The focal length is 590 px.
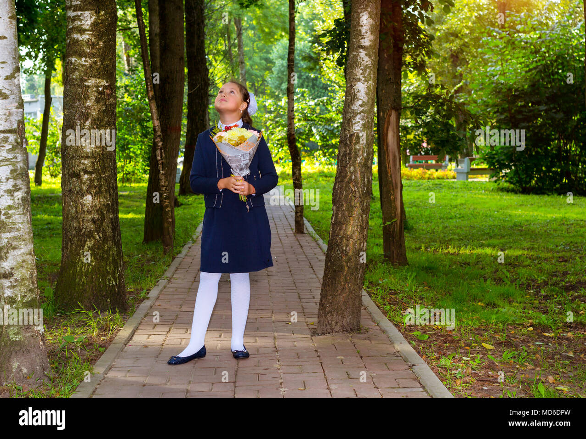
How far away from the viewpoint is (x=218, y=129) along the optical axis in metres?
4.76

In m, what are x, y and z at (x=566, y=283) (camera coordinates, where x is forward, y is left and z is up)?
(8.17, -3.79, -0.88)

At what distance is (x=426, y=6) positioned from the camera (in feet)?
28.3

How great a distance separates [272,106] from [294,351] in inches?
700

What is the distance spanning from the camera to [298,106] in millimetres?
18812

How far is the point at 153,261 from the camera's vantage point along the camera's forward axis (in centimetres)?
949

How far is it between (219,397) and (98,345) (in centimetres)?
177

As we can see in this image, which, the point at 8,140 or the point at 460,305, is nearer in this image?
the point at 8,140

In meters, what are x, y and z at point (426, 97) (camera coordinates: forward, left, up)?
(8.83, -2.01, 1.84)

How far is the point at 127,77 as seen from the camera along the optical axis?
3070 cm

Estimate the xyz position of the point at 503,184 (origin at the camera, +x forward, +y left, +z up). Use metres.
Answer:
(22.79, -8.17, 1.34)

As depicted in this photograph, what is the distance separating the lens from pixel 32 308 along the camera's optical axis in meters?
4.44

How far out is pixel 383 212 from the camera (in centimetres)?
875

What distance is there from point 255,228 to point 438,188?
1996 centimetres

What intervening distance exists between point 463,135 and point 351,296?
4730 mm

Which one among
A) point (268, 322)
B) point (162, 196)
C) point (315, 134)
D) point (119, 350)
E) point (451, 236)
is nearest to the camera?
point (119, 350)

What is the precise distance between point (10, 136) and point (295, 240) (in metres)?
8.03

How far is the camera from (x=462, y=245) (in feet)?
36.9

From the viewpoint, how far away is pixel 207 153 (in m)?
4.81

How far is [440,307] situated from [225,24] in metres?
22.3

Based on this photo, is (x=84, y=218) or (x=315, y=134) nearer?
(x=84, y=218)
